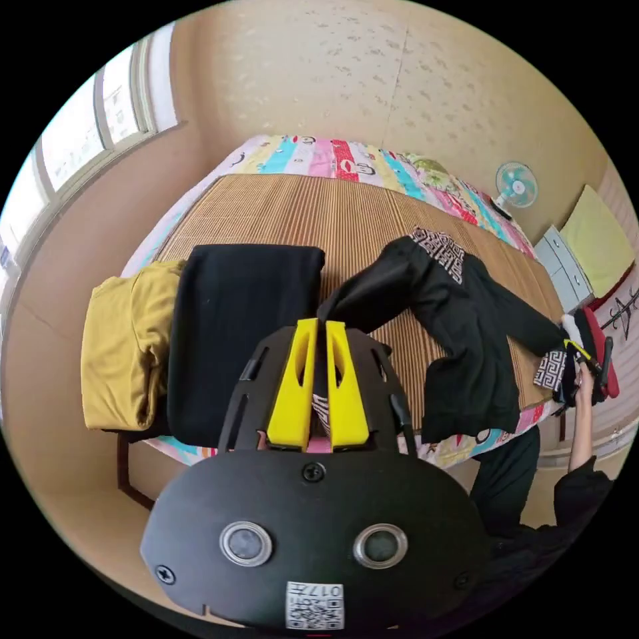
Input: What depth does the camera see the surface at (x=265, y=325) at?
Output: roughly 0.307m
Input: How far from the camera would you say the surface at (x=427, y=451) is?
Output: roughly 0.325m
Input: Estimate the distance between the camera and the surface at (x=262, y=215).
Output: roughly 0.577m
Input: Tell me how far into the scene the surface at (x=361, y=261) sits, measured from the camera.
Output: roughly 0.518m
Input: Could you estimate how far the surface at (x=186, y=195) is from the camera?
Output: roughly 0.641m
